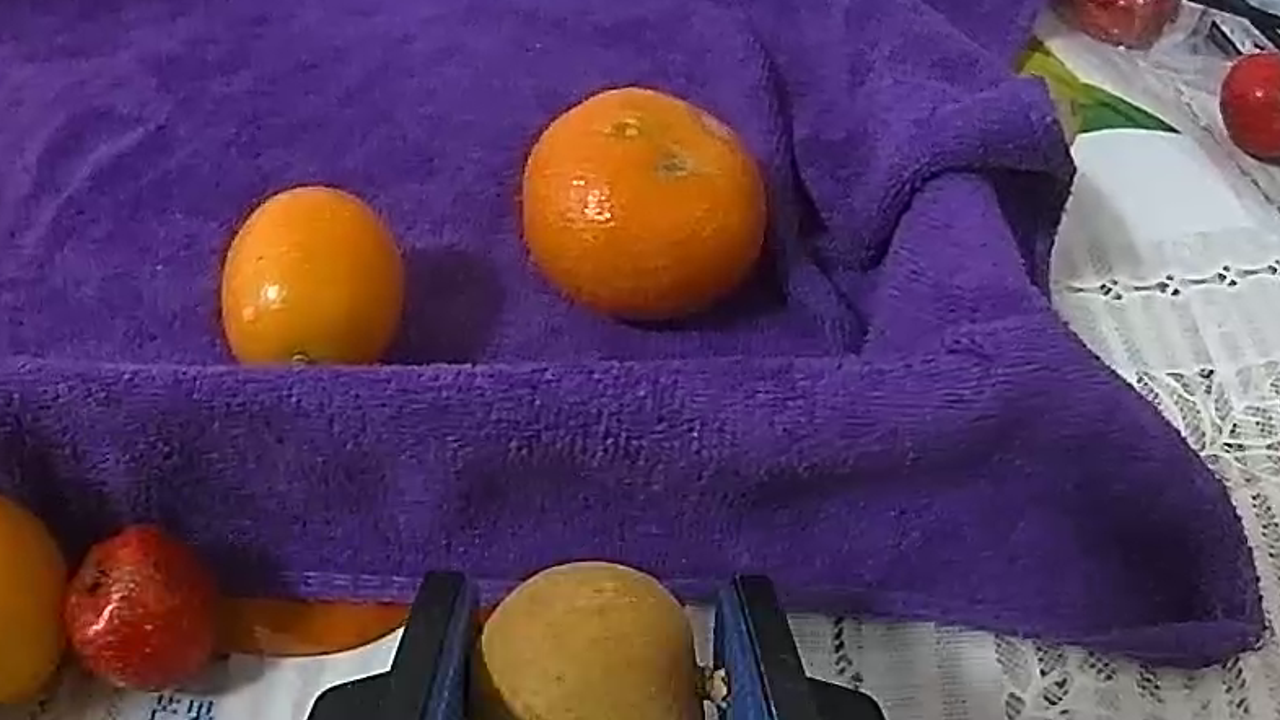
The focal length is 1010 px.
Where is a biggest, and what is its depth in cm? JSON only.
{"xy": [645, 204], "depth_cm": 16.0}
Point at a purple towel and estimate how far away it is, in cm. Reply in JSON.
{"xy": [417, 25], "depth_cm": 26.0}
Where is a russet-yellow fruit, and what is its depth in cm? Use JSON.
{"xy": [588, 684], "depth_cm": 10.2}
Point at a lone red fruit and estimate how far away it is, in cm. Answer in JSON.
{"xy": [1267, 106], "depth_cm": 20.6}
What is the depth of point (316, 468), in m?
0.133
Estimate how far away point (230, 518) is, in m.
0.139
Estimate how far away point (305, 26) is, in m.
0.266
